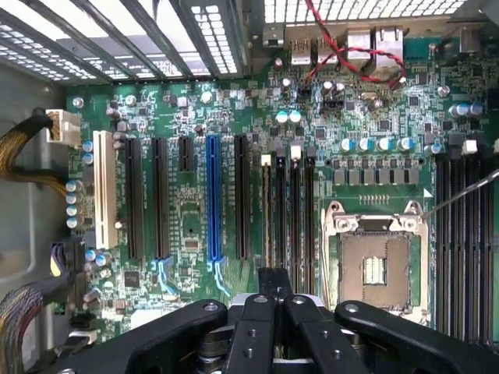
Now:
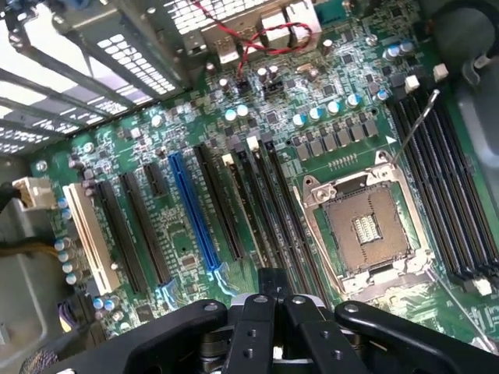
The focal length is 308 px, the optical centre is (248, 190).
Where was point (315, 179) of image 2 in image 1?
[341, 207]
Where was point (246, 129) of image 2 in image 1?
[291, 136]
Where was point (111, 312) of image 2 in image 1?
[100, 267]
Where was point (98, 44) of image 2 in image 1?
[192, 8]
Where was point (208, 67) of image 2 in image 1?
[277, 62]
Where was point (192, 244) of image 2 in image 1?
[200, 228]
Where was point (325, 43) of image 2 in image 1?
[400, 79]
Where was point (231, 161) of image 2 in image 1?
[269, 163]
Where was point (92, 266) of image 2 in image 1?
[97, 218]
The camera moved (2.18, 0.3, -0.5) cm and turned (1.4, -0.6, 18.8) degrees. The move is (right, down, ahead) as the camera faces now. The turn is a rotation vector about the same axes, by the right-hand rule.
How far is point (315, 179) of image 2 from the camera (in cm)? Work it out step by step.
Match in image 1: (341, 207)
Lens distortion: small
Corrected for the turn = (341, 207) rotated by (-1.4, 0.6, -18.8) degrees = (346, 183)
Parallax in x = 346 − 315 = 31 px
Pixels from centre = 346 − 248 = 98 px
Depth = (focal length × move right − pixels from centre × move ahead) / parallax = (308 × 2.18 − 98 × (-0.5)) / 31 = (671.44 − (-49)) / 31 = 720.44 / 31 = 23.2 cm
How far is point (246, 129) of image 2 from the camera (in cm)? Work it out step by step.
Match in image 1: (291, 136)
Lens distortion: small
Corrected for the turn = (291, 136) rotated by (-1.4, 0.6, -18.8) degrees = (276, 132)
Parallax in x = 276 − 246 = 30 px
Pixels from centre = 276 − 248 = 28 px
Depth = (focal length × move right − pixels from centre × move ahead) / parallax = (308 × 2.18 − 28 × (-0.5)) / 30 = (671.44 − (-14)) / 30 = 685.44 / 30 = 22.8 cm
